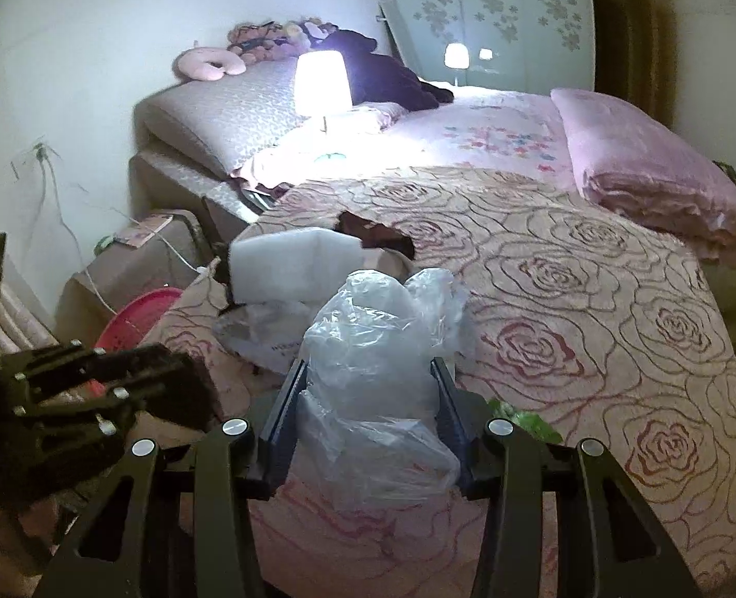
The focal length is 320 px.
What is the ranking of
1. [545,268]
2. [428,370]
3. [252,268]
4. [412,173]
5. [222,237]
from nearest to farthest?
[428,370] → [252,268] → [545,268] → [412,173] → [222,237]

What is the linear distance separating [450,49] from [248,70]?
4.985 ft

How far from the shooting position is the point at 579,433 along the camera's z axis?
163mm

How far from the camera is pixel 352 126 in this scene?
111.1 cm

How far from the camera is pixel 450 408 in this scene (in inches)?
3.48

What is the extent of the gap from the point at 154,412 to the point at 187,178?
1061 millimetres

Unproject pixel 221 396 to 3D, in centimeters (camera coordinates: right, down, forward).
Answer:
(-11.1, 7.4, 21.6)

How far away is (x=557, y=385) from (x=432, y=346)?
139 millimetres

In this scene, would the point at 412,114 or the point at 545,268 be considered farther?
the point at 412,114

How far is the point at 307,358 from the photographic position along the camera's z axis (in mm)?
111

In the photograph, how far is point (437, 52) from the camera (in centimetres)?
262.3

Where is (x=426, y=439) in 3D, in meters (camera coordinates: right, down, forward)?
(0.018, 0.043, 0.091)

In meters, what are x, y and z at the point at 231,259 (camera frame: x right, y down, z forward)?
(-0.097, -0.028, 0.211)

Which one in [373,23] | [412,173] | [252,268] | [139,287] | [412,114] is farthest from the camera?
[373,23]

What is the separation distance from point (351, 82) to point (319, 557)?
1.68 metres

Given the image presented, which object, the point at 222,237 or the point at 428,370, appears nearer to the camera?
the point at 428,370

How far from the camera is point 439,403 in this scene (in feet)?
0.35

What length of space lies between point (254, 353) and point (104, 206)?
48.06 inches

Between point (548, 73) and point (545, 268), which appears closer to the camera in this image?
point (545, 268)

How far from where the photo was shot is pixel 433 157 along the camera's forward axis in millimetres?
858

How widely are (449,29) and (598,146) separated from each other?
305.1 centimetres

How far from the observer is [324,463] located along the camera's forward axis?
9.4 cm

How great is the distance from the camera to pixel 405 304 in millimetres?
121
